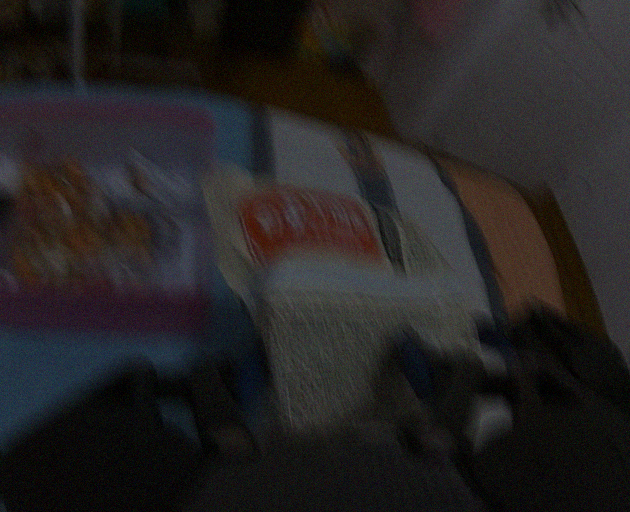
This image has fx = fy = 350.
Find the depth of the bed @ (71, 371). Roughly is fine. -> Roughly 25 cm
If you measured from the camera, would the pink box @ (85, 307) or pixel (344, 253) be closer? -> Pixel (344, 253)
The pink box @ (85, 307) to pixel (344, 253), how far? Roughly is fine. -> Roughly 20 cm
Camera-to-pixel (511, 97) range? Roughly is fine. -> Roughly 117 cm
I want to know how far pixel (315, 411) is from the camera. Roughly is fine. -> Roughly 11 cm
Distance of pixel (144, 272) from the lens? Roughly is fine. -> Roughly 28 cm
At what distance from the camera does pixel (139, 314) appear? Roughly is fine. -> Roughly 24 cm
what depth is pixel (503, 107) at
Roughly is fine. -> Roughly 122 cm
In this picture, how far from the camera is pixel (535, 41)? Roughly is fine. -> Roughly 92 cm
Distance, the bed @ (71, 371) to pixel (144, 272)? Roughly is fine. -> Roughly 12 cm
